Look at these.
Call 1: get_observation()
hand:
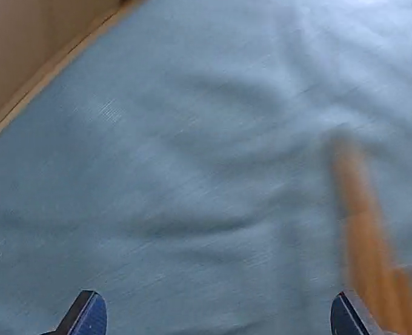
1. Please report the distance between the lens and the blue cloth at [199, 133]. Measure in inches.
8.0
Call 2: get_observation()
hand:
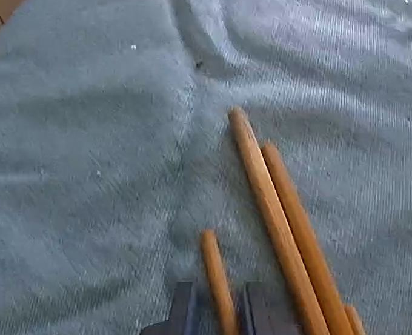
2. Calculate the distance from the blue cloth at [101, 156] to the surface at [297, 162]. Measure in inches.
3.2
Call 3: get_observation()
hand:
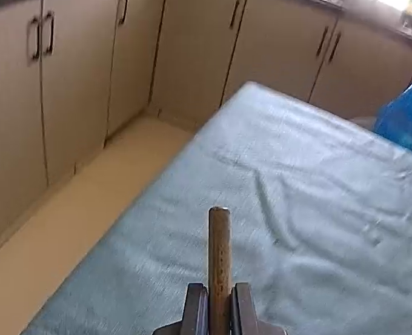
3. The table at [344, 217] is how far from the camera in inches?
15.6
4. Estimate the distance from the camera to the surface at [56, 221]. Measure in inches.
48.2
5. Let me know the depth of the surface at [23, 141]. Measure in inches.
40.8
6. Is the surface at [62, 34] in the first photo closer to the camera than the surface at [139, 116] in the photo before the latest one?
No.
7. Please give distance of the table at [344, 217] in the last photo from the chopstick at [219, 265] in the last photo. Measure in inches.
12.6
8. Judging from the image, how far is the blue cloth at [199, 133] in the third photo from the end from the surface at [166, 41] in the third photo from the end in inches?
3.1
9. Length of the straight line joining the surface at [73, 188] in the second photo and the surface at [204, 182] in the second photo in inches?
2.1
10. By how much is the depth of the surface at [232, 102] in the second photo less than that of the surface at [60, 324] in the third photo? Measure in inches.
2.7
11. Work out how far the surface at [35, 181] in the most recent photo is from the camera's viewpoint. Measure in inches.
46.0
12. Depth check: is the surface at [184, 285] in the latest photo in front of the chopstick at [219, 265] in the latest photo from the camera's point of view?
No.
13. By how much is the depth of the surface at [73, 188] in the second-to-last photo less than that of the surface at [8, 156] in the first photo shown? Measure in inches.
1.1
